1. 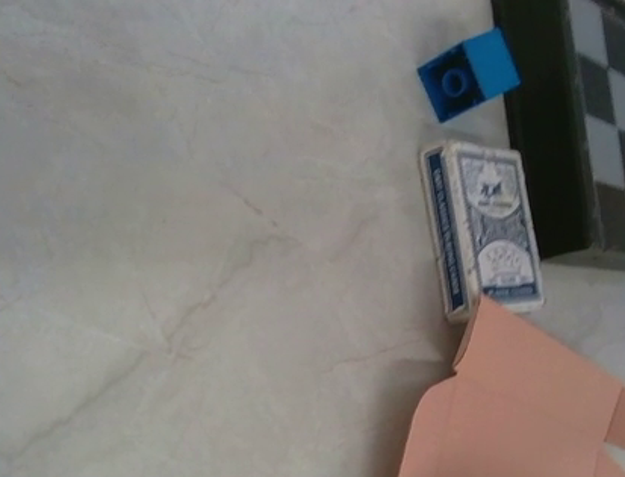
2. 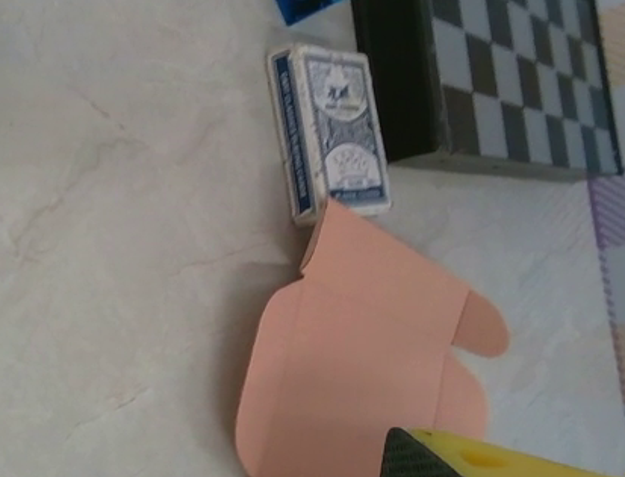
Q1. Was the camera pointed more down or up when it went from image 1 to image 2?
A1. down

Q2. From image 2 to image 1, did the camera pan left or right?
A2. left

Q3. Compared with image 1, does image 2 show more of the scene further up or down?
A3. down

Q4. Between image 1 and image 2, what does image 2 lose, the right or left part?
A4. left

